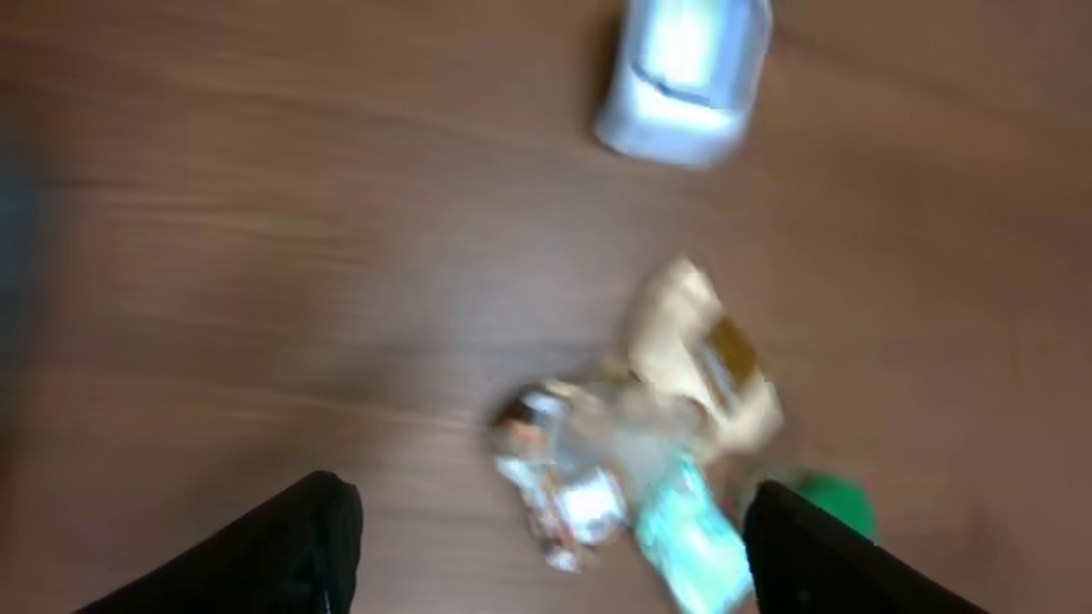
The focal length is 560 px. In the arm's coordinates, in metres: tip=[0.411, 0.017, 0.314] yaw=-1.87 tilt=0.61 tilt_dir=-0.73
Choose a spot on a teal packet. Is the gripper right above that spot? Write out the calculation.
Teal packet: pixel (693, 544)
Going straight down, the gripper lands at: (422, 390)
Offset right in the picture: about 0.205 m
Offset up in the picture: about -0.117 m
Picture right, in the arm's axes = (cos(yaw), sin(yaw)) = (cos(-1.87), sin(-1.87)) = (-0.295, -0.956)
Picture up, in the arm's axes = (-sin(yaw), cos(yaw)) = (0.956, -0.295)
Move = offset right * picture right + offset up * picture up = 0.205 * (-0.295, -0.956) + (-0.117) * (0.956, -0.295) = (-0.172, -0.161) m
Goal = tip + move = (0.411, 0.017) + (-0.172, -0.161) = (0.239, -0.144) m
Length of the move = sqrt((-0.172)^2 + (-0.161)^2) = 0.236 m
Lined up (within 0.02 m)? 0.236 >= 0.02, so no
